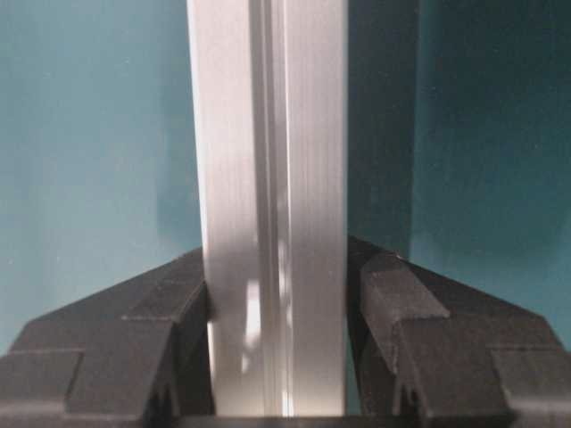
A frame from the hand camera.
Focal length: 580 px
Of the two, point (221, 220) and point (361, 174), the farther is point (361, 174).
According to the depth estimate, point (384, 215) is 172 mm from the camera.
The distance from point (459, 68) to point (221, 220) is 87 mm.
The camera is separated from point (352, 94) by 162 mm.
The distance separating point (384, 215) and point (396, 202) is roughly 5 mm.
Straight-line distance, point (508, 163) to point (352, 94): 49 mm.
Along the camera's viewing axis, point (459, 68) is 159 mm out.
